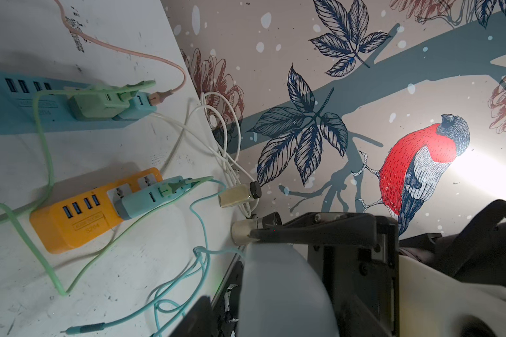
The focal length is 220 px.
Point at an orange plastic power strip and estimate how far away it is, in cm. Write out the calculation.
Pixel: (72, 221)
Edge pixels: (92, 190), (107, 230)
Apparent size = √((107 - 92)² + (230 - 190)²) = 43 px
True size ≈ 4.8 cm
Depth = focal length · true size / apparent size = 220 · 4.8 / 43 = 24.6 cm
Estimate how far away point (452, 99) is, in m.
0.557
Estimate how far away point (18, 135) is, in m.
0.232
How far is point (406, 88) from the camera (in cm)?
56.8
